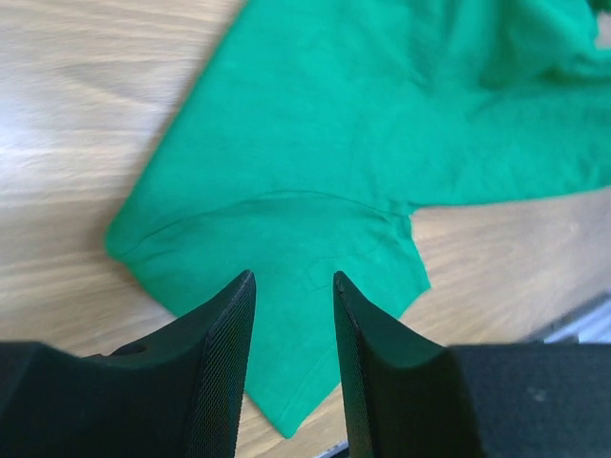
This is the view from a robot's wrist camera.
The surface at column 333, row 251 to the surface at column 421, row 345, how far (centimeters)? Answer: The distance from the surface at column 333, row 251 to the surface at column 421, row 345 is 17.5 centimeters.
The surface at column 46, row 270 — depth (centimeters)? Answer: In this image, the depth of the surface at column 46, row 270 is roughly 16.1 centimeters.
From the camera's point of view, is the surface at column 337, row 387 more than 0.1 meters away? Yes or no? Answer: yes
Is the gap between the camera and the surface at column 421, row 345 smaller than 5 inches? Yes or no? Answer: yes
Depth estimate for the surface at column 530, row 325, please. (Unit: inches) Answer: From the viewpoint of this photo, the surface at column 530, row 325 is 17.3 inches away.
